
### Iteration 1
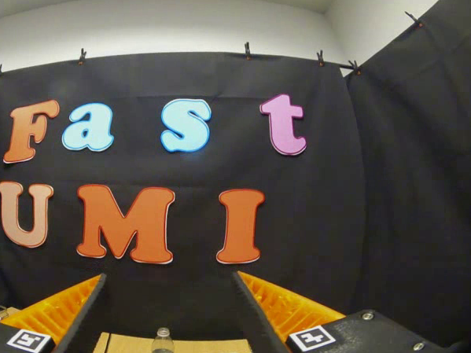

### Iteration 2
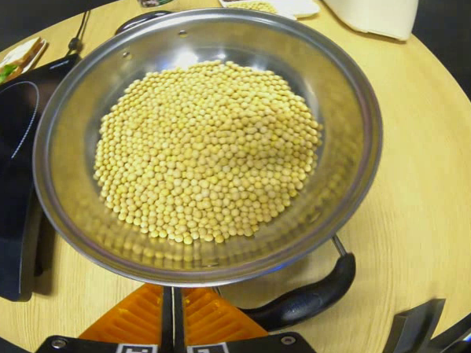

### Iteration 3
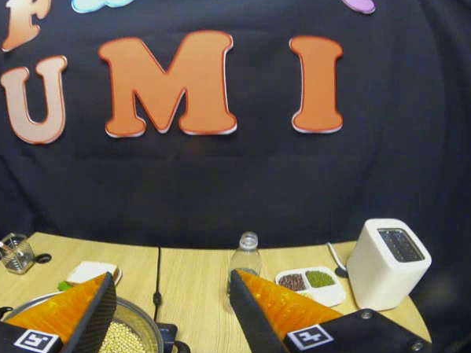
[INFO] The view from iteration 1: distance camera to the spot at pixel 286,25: 149.6 cm
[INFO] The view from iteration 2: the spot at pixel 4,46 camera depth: 38.7 cm
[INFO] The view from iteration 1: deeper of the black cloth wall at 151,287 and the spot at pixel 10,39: The spot at pixel 10,39
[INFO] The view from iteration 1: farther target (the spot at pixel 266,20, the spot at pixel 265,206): The spot at pixel 266,20
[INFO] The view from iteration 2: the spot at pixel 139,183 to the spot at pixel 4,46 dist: 73.3 cm
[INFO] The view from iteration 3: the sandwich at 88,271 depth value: 39.4 cm
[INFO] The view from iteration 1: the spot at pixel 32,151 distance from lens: 67.2 cm
